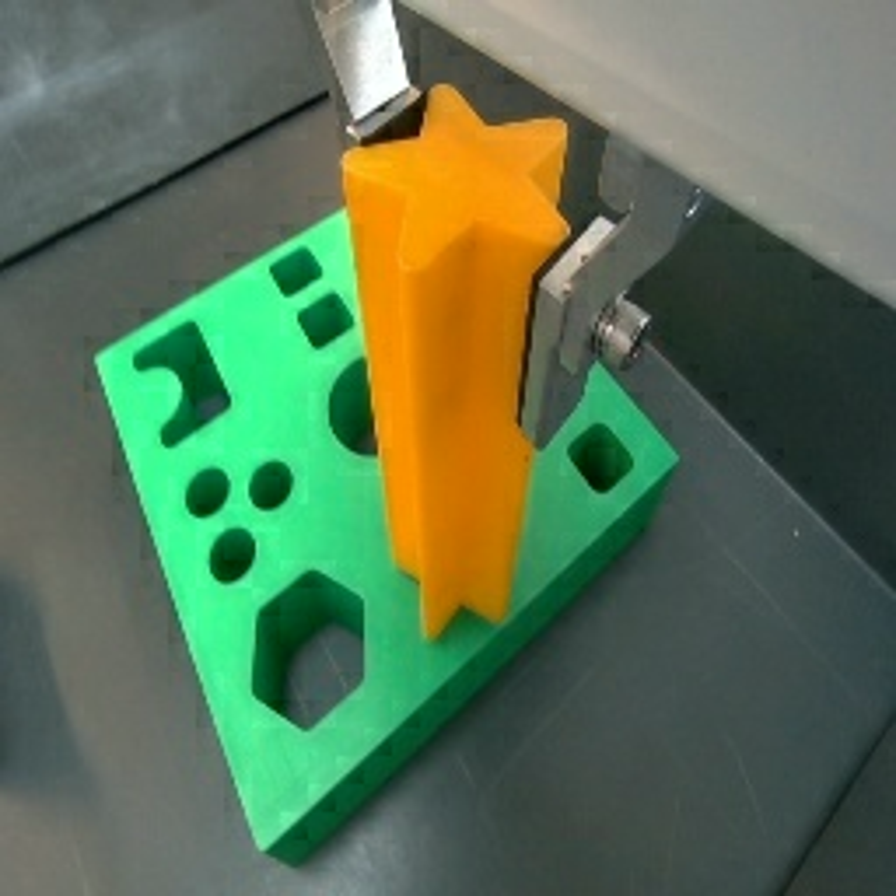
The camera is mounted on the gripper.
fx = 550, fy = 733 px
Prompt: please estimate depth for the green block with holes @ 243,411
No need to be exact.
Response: 291 millimeters

